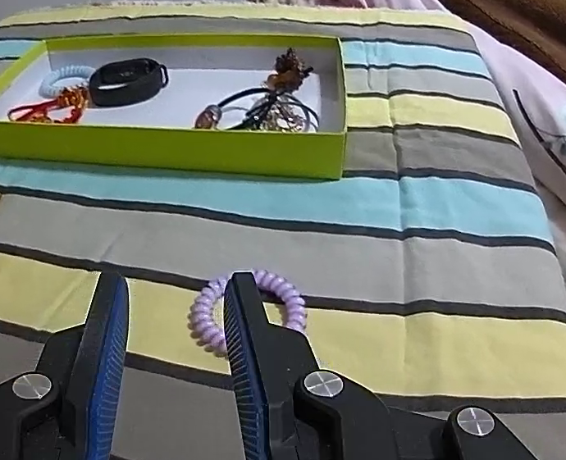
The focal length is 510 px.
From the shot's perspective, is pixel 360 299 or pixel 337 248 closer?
pixel 360 299

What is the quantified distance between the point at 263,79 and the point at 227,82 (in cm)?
3.1

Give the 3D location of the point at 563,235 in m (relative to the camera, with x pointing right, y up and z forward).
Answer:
(0.279, -0.015, 0.444)

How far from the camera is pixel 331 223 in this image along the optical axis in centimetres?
28.9

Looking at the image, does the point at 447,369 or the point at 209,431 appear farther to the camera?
the point at 447,369

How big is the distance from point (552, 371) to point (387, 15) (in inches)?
16.79

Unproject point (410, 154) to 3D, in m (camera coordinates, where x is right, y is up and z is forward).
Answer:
(0.087, 0.048, 0.331)

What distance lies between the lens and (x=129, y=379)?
0.695ft

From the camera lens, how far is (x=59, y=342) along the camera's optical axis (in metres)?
0.090

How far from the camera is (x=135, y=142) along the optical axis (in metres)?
0.307

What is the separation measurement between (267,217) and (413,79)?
0.206m

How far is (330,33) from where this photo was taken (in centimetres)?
47.9

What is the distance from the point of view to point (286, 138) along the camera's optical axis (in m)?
0.298

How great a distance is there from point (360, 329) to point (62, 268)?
0.161 metres

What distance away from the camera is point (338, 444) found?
0.237ft

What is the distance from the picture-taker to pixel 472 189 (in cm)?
30.6

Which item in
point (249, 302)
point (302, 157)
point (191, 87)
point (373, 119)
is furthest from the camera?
point (191, 87)
